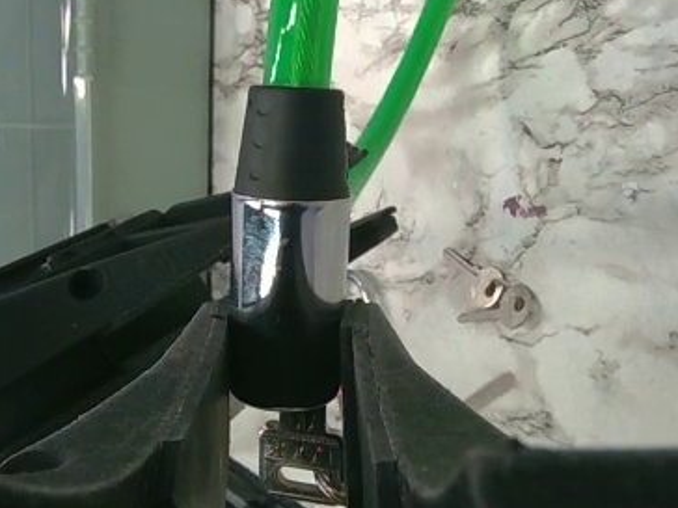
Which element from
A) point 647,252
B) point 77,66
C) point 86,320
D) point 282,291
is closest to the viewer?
point 282,291

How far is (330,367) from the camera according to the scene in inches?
5.30

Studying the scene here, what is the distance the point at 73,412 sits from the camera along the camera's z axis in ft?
0.622

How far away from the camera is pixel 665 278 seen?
0.891 ft

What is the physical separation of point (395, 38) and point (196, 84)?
240 millimetres

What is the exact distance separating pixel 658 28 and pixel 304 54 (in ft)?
0.635

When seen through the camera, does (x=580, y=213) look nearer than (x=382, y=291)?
Yes

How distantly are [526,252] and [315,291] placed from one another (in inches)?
8.54

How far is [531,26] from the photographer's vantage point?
0.314 metres

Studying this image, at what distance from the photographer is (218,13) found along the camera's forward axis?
22.83 inches

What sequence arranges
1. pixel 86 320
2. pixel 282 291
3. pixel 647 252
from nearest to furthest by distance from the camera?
pixel 282 291 → pixel 86 320 → pixel 647 252

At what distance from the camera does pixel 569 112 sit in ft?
0.990

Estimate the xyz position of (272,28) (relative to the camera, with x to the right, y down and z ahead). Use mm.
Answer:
(-12, -40, 127)

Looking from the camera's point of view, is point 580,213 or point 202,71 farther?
point 202,71

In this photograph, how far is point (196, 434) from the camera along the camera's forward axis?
3.53 inches

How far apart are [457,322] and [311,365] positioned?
0.809 feet

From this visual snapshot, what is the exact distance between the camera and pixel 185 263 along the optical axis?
0.197 metres

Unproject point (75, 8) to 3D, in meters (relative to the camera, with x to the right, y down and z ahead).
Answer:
(-0.187, -0.175, 0.508)

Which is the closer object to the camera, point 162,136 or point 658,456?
point 658,456

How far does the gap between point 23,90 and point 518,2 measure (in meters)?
0.356

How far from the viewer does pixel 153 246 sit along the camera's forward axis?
196mm

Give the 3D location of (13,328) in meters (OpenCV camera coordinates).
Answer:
(-0.080, 0.018, 0.179)

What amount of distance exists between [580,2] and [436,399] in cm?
24.9
